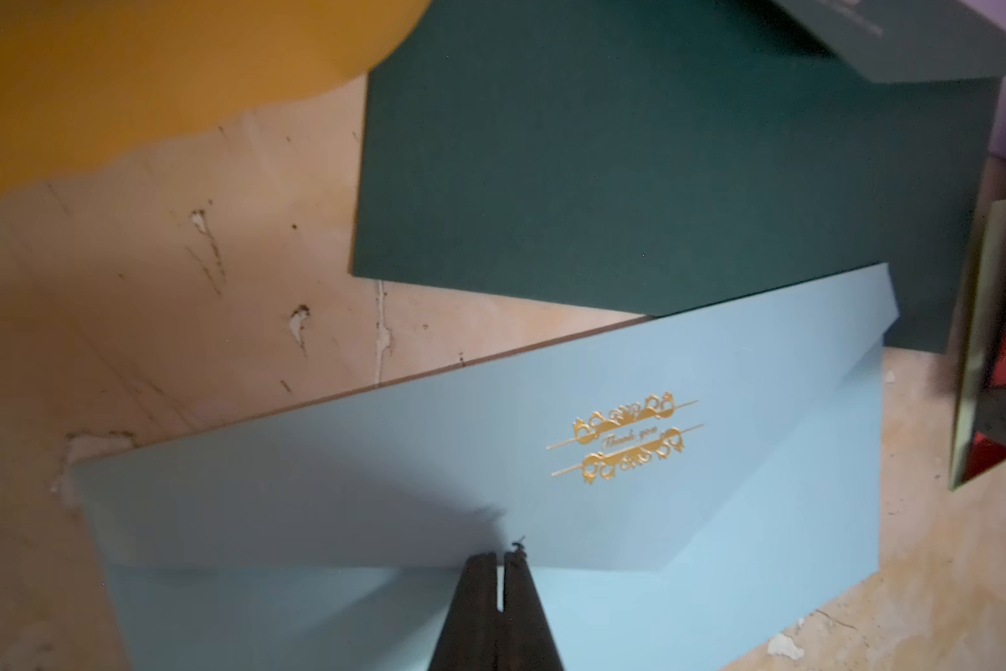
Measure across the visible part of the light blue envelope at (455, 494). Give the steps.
Real size ≈ 17.7 cm
Edges: (164, 567), (814, 405)
Size in pixels = √((814 - 164)² + (567 - 405)²) = 670 px
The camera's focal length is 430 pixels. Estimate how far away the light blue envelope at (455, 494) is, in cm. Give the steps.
Distance = focal length · real size / size in pixels = 430 · 17.7 / 670 = 11.4 cm
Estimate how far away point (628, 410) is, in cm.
11.4
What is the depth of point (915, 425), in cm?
16.8
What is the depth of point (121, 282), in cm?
7.3
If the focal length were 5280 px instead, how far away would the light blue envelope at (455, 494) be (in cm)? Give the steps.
Distance = focal length · real size / size in pixels = 5280 · 17.7 / 670 = 139.5 cm
